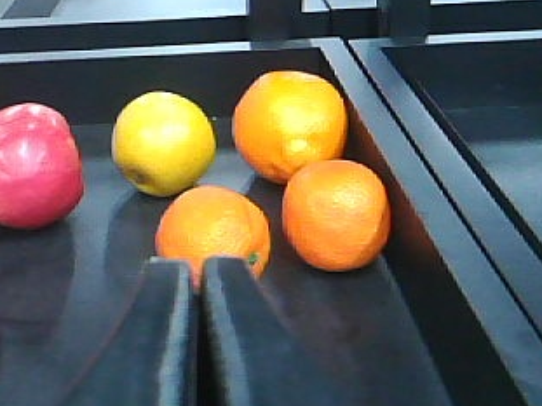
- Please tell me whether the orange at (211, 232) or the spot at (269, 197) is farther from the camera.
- Probably the spot at (269, 197).
